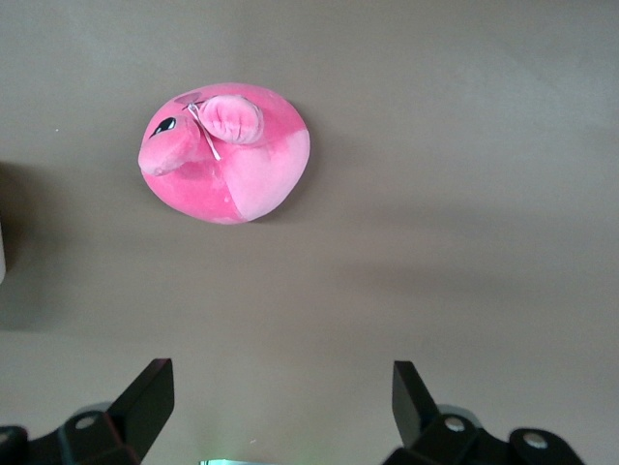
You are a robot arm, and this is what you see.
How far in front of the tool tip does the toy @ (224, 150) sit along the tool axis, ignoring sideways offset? Around 20.1 centimeters
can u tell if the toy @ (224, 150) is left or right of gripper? Left
